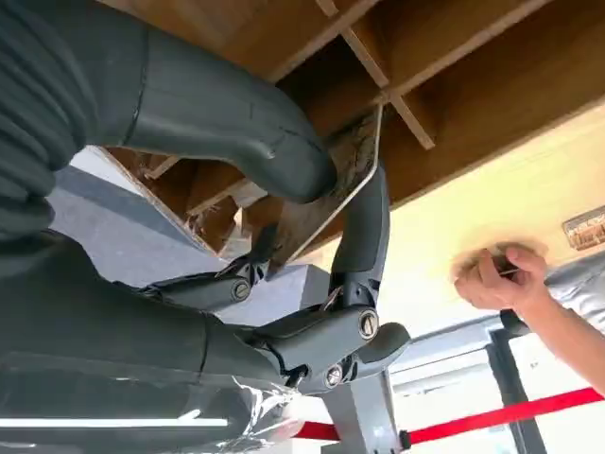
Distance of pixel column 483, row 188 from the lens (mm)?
385 mm
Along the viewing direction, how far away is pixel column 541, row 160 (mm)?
357 mm
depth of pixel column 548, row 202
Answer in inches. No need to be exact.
17 in
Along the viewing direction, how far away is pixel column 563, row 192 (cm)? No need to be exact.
41 cm
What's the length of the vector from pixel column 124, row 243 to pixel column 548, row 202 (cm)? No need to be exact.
174 cm
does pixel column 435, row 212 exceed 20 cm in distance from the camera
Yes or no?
Yes
